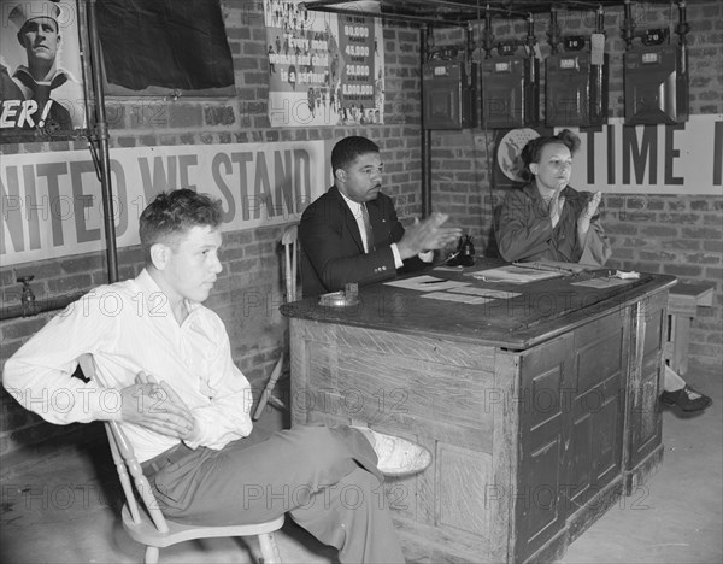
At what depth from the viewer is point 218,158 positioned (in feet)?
16.4

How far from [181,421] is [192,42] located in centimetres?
288

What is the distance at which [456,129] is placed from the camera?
6.50 m

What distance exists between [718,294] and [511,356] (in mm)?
3328

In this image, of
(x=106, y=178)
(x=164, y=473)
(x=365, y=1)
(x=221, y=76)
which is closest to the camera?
(x=164, y=473)

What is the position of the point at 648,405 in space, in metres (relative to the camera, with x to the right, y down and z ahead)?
(1.27, 0.55, 3.99)

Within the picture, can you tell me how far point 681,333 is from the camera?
5.52 meters

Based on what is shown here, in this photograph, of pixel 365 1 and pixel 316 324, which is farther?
pixel 365 1

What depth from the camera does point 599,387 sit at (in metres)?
3.50

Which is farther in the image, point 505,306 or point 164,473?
point 505,306

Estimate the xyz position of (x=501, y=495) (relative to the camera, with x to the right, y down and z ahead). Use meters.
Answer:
(0.46, 0.71, 2.97)

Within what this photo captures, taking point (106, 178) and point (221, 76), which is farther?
point (221, 76)

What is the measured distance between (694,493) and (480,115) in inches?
131

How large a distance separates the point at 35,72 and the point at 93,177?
1.82ft

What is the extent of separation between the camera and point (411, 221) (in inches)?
264

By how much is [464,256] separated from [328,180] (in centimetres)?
179

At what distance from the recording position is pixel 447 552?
3135 mm

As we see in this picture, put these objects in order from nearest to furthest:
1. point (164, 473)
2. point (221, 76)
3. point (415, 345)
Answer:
point (164, 473) < point (415, 345) < point (221, 76)

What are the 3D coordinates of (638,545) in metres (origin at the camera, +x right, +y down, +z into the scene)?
(1.05, 1.00, 3.41)

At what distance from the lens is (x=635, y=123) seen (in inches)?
225

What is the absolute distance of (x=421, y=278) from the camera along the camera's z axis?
396 centimetres

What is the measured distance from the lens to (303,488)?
2.51 metres

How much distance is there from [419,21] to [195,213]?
4.01 m
